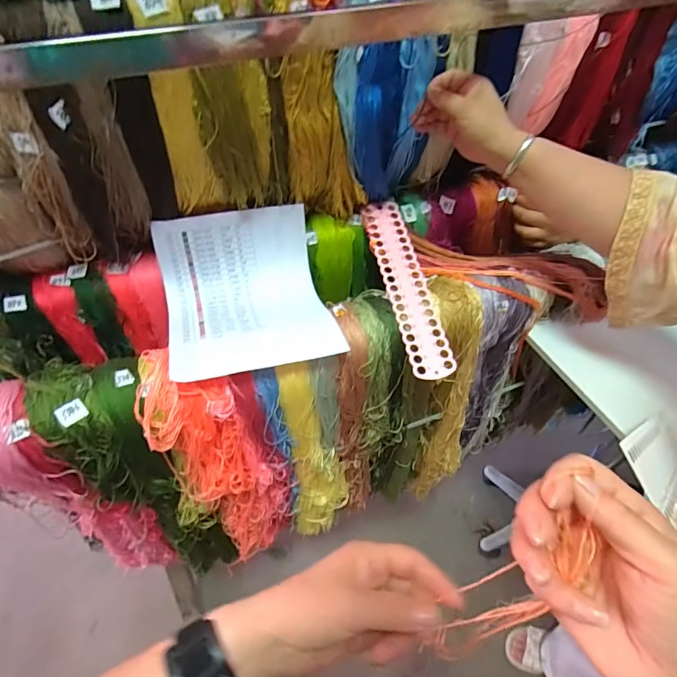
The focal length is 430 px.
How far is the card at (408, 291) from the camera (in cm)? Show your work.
Edges: (376, 204), (438, 380)
True size ≈ 27.2 cm
Apparent size = √((438 - 376)² + (380 - 204)²) = 187 px
Distance from the camera = focal length × true size / apparent size = 430 × 27.2 / 187 = 62.5 cm
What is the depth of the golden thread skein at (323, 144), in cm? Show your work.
Edges: (302, 52), (337, 217)
True size ≈ 22.6 cm
Apparent size = √((337 - 302)² + (217 - 52)²) = 169 px
Distance from the camera = focal length × true size / apparent size = 430 × 22.6 / 169 = 57.5 cm
